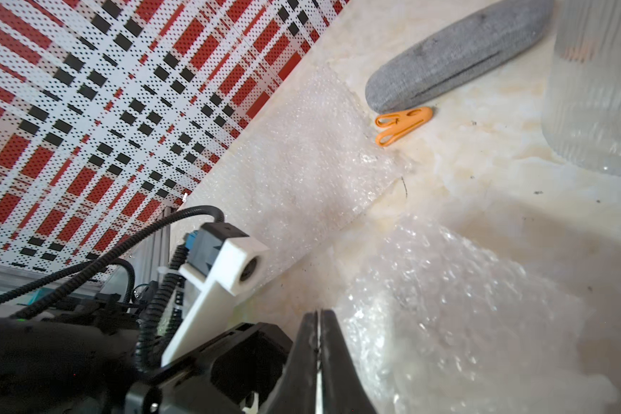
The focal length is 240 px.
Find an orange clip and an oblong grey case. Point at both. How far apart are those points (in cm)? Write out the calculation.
Orange clip: at (405, 121), depth ≈ 24.3 cm
Oblong grey case: at (490, 35), depth ≈ 20.2 cm
Difference across the image ≈ 7.9 cm
Depth difference = 24.3 − 20.2 = 4.1 cm
Straight-line distance = √(difference across the image² + depth difference²) = √(7.9² + 4.1²) = 8.9 cm
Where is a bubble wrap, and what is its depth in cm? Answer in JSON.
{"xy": [309, 170], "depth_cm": 31.7}
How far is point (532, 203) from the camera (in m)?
0.161
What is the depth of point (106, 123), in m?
0.480
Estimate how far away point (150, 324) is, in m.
0.157
